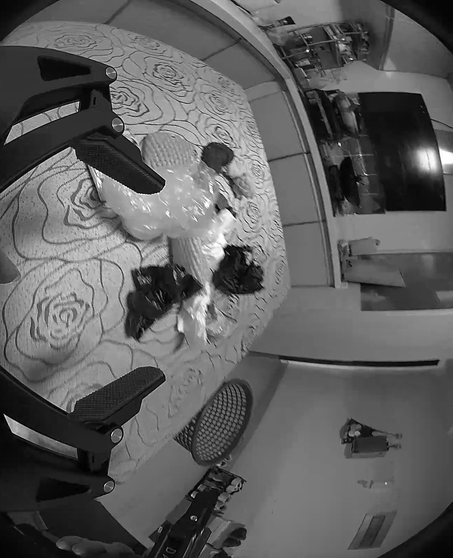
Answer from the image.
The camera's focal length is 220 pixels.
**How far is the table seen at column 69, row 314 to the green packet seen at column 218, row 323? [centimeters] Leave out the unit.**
19.7

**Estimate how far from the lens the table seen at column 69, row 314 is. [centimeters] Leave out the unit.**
15.5

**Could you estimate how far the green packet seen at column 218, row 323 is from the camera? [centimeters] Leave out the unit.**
29.8

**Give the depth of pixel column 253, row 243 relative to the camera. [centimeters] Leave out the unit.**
43.8

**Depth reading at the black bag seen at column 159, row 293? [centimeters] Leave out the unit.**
20.5

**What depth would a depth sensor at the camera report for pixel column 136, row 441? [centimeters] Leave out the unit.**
19.3

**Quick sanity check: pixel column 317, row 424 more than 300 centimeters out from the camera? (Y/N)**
N

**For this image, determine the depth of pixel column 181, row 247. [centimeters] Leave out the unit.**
23.8

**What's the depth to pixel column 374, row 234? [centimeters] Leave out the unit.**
129.5

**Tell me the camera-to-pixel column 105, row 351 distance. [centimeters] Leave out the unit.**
18.2

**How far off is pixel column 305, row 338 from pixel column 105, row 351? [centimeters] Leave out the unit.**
107.7

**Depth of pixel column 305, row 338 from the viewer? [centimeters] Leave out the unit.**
106.4

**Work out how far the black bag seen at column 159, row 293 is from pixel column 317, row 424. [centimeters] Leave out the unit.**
216.7

